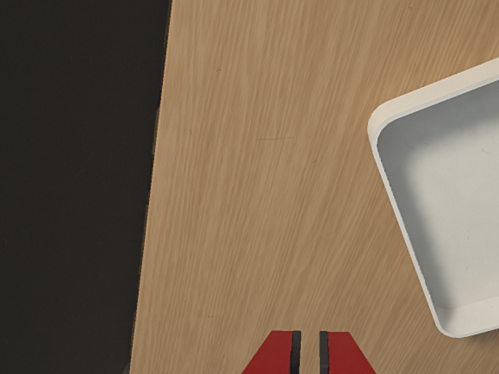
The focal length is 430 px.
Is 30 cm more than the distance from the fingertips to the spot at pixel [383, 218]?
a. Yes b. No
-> a.
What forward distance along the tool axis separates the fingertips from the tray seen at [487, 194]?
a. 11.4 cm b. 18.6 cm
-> b.
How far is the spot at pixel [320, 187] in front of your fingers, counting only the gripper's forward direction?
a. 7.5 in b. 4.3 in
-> a.
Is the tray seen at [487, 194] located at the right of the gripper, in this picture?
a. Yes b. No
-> a.
